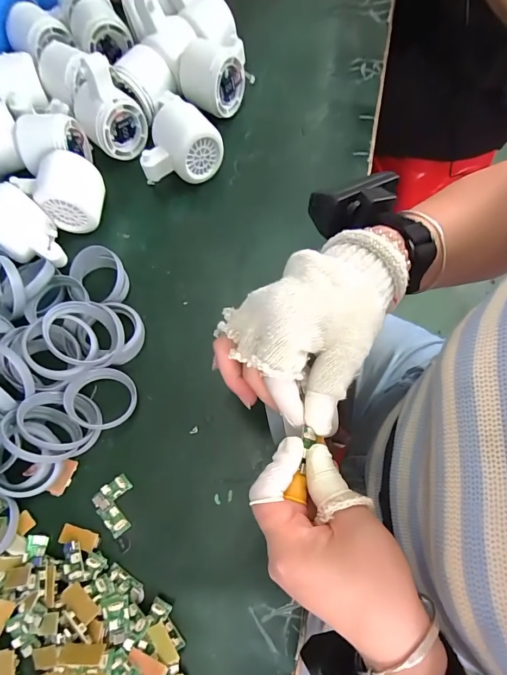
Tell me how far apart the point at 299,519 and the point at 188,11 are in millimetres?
551

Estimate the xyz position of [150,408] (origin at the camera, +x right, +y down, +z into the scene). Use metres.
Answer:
(-0.095, 0.073, 0.349)

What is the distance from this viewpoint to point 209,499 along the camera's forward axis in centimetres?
30.1

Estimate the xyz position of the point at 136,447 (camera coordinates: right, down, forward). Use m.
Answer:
(-0.105, 0.107, 0.331)

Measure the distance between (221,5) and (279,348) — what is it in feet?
1.49

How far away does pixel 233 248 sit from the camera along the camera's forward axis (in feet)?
1.46

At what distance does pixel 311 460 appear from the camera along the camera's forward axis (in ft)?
0.73

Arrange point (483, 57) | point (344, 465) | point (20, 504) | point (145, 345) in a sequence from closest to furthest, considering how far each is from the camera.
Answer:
point (20, 504) < point (145, 345) < point (344, 465) < point (483, 57)

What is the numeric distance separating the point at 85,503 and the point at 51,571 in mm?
57

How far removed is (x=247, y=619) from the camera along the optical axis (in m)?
0.25

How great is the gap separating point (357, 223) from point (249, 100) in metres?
0.30

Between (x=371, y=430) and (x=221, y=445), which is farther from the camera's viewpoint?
(x=371, y=430)

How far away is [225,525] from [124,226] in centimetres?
34.0

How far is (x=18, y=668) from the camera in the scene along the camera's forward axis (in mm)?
260

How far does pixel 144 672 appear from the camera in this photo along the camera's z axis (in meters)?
0.24

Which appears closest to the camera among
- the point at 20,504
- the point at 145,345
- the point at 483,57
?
the point at 20,504

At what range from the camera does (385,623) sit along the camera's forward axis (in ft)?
0.53

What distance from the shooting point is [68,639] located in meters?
0.25

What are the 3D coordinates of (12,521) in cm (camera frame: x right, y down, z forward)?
(-19.9, 15.8, 29.7)

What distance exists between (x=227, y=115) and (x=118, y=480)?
1.400 ft

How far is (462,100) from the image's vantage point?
68.3 centimetres

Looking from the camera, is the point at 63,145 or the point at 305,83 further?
the point at 305,83

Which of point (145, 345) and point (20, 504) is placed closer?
point (20, 504)
